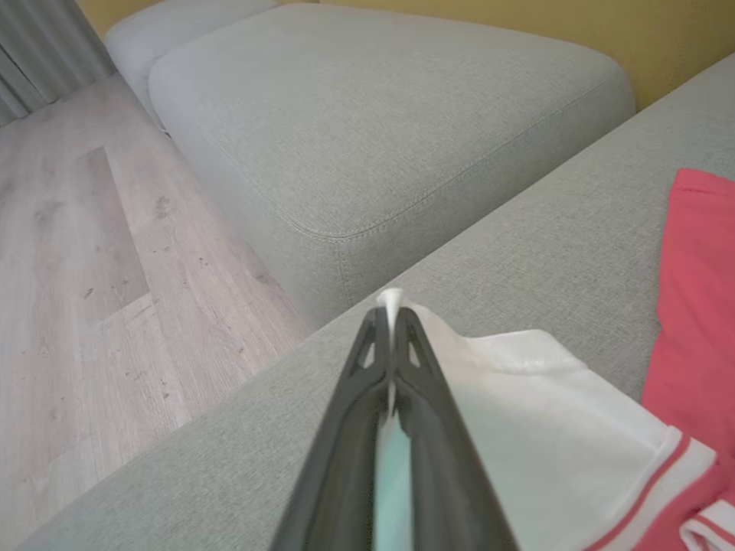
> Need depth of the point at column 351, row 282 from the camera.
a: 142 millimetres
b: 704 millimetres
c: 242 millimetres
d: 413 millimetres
d
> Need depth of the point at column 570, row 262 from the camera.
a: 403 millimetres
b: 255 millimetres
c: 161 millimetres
b
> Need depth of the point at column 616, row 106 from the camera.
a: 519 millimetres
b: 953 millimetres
a
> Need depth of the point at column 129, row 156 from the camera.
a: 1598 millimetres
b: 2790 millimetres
a
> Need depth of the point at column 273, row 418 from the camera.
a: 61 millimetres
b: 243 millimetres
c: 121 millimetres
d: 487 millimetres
b
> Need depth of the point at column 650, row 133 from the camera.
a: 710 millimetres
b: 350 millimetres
b
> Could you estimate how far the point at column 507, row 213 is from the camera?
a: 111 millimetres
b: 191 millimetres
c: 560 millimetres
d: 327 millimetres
d
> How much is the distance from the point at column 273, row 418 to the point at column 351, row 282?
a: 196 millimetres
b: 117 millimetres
a
